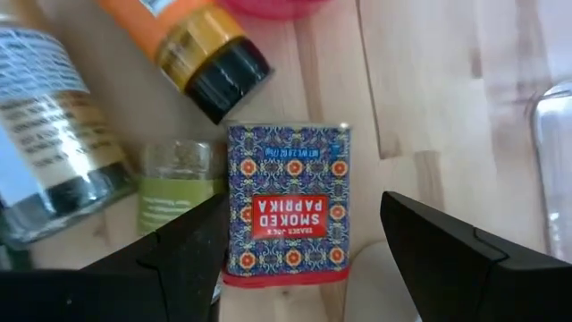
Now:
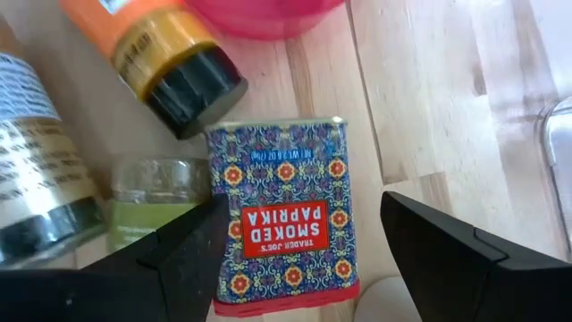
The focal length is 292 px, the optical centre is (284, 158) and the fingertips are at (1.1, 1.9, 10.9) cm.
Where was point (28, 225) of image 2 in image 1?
[70, 185]
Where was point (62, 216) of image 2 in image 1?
[98, 177]
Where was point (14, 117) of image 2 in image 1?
[51, 91]
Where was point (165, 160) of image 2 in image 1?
[186, 141]
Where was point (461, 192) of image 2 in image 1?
[452, 170]
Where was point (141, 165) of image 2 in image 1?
[164, 146]
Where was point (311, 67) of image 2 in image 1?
[317, 46]
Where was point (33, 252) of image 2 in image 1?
[76, 208]
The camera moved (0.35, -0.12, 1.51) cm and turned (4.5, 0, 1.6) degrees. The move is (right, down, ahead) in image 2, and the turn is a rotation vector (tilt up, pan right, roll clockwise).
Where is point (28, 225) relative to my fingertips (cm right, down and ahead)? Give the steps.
Same point in image 1: (70, 185)
Lens distortion: small
With the camera's turn undone = (70, 185) rotated by (-4.5, 0, -1.6) degrees = (69, 214)
Parallax in x = 69 - 28 = 41 px
Pixels from centre = 69 - 284 = -215 px
Depth = (focal length * move right - pixels from centre * move ahead) / parallax = (292 * 0.35 - (-215) * 1.51) / 41 = (102.2 - (-324.65)) / 41 = 426.85 / 41 = 10.4 cm
Right of the camera ~ -9.3 cm
Down from the camera ~ 2.4 cm
From the fingertips = (right, down, depth) - fingertips = (-9.3, 2.4, 10.4) - (1.1, 1.9, 10.9) = (-10.4, 0.5, -0.5) cm
Is that point where the fingertips would close? no
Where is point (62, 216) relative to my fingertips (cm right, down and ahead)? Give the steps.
Same point in image 1: (98, 177)
Lens distortion: small
With the camera's turn undone = (98, 177) rotated by (-4.5, 0, -1.6) degrees = (97, 205)
Parallax in x = 97 - 62 = 35 px
Pixels from centre = 97 - 284 = -187 px
Depth = (focal length * move right - pixels from centre * move ahead) / parallax = (292 * 0.35 - (-187) * 1.51) / 35 = (102.2 - (-282.37)) / 35 = 384.57 / 35 = 11.0 cm
Right of the camera = (x - centre x) * depth / focal length = (62 - 284) * 11.0 / 292 = -8.4 cm
Down from the camera = (y - centre y) * depth / focal length = (216 - 158) * 11.0 / 292 = 2.2 cm
From the fingertips = (right, down, depth) - fingertips = (-8.4, 2.2, 11.0) - (1.1, 1.9, 10.9) = (-9.5, 0.3, 0.1) cm
Is that point where the fingertips would close? no
